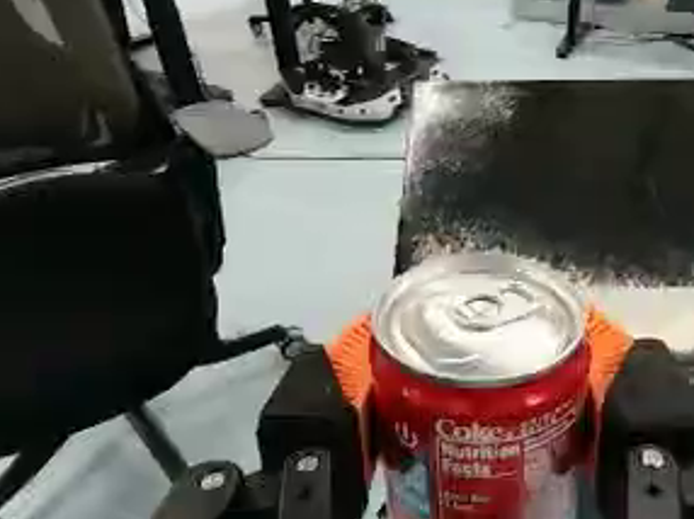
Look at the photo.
Which of pixel [44, 248] and pixel [377, 202] is at the greater distance from the camera? Pixel [377, 202].
the soda can at [481, 503] or pixel [285, 255] nearer to camera The soda can at [481, 503].
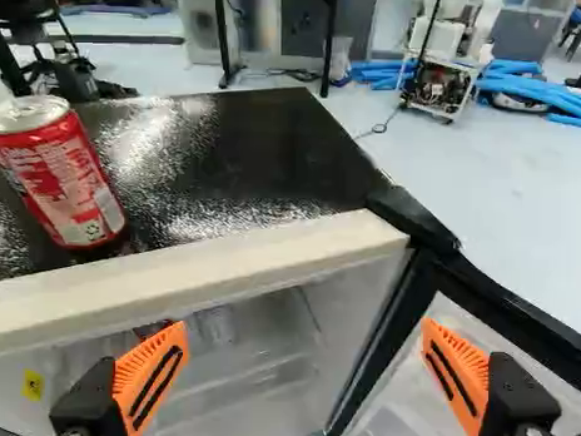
Which of the small yellow tag at [33, 384] and pixel [28, 88] is at the greater distance from the camera? Pixel [28, 88].
pixel [236, 0] or pixel [482, 154] nearer to camera Pixel [482, 154].
